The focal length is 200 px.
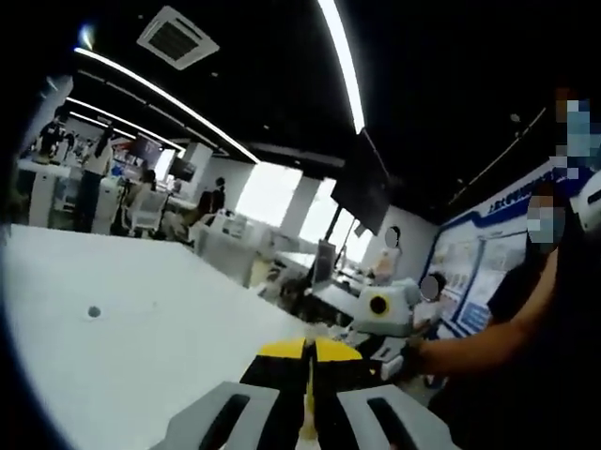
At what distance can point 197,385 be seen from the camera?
10.64 inches

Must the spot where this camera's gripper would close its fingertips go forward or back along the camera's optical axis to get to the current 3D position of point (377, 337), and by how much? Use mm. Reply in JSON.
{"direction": "forward", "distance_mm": 98}

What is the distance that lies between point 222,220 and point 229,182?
7.521 feet

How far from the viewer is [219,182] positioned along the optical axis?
10.519 ft

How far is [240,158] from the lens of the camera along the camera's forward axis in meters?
5.499

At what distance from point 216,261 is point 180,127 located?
5.525 metres

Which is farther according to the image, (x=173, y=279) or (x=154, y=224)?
(x=154, y=224)

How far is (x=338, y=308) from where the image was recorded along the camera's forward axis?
32.20 inches

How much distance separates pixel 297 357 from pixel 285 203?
5269 millimetres

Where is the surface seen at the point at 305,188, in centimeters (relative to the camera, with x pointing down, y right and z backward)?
(-147.9, -13.9, -510.4)

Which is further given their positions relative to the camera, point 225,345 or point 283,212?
point 283,212

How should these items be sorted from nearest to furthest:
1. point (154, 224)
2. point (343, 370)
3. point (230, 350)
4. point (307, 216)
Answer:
1. point (343, 370)
2. point (230, 350)
3. point (154, 224)
4. point (307, 216)

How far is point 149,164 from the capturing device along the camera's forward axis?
2189 mm

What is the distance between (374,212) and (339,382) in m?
1.088

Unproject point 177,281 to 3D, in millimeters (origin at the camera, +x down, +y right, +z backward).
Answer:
(140, -509, -630)

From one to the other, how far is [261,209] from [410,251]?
12.989 ft

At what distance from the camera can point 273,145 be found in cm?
426.3

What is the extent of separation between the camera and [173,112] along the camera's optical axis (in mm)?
3088

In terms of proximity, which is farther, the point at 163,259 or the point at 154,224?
the point at 154,224

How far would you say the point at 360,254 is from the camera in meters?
4.345

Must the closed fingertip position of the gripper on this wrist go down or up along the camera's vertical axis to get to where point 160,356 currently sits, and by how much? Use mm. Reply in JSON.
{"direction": "down", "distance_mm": 187}

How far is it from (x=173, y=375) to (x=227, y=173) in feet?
20.697

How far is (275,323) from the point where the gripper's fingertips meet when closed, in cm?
62.4

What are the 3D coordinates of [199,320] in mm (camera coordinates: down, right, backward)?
(221, -328, -490)

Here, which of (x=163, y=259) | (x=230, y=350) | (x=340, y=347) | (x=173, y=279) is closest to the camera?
(x=340, y=347)

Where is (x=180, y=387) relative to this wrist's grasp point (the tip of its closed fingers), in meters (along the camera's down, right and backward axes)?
(0.220, -0.244, -0.117)

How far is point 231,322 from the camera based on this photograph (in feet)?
1.860
